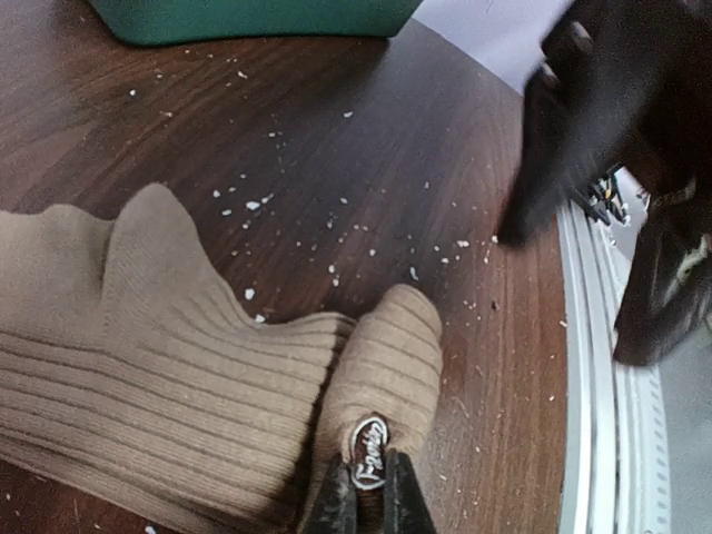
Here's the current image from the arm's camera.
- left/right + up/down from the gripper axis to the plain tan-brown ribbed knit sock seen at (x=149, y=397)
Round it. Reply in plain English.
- To center the plain tan-brown ribbed knit sock seen at (x=149, y=397) on the tool axis, the gripper moves 0.06 meters to the left and 0.02 meters up.
